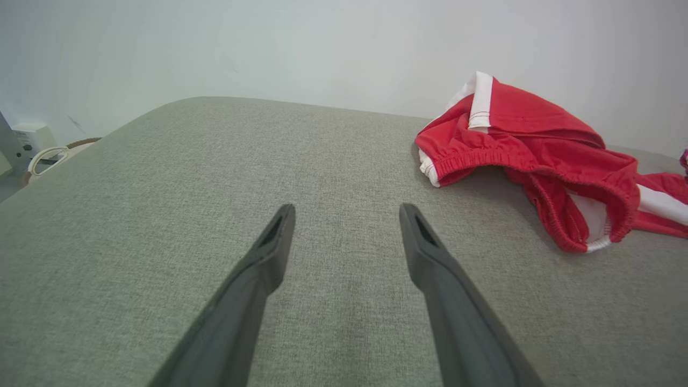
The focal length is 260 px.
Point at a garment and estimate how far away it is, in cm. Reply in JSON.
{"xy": [502, 128], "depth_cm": 22.5}
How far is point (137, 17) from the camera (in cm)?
48.9
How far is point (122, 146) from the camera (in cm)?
26.6
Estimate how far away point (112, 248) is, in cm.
17.3
